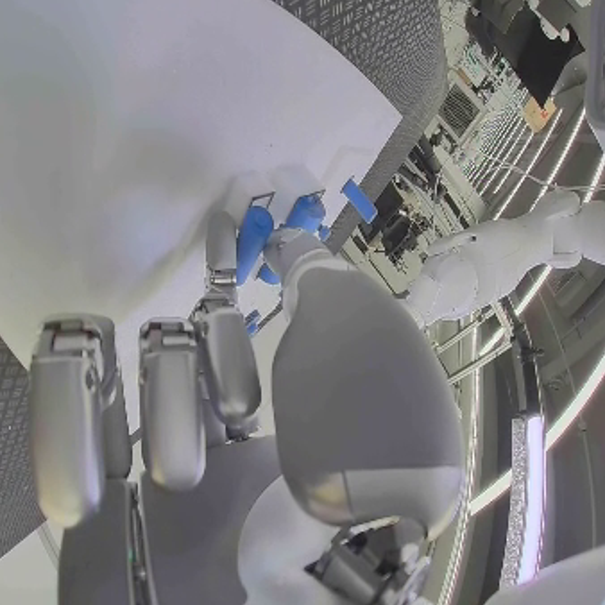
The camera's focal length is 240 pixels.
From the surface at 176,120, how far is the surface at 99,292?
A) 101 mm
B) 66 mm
B

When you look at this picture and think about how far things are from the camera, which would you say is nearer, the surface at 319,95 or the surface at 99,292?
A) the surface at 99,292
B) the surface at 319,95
A

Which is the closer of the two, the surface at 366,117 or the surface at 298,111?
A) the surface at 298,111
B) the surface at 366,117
A

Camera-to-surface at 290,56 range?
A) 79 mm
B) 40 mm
A

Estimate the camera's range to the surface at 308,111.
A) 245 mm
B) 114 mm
B

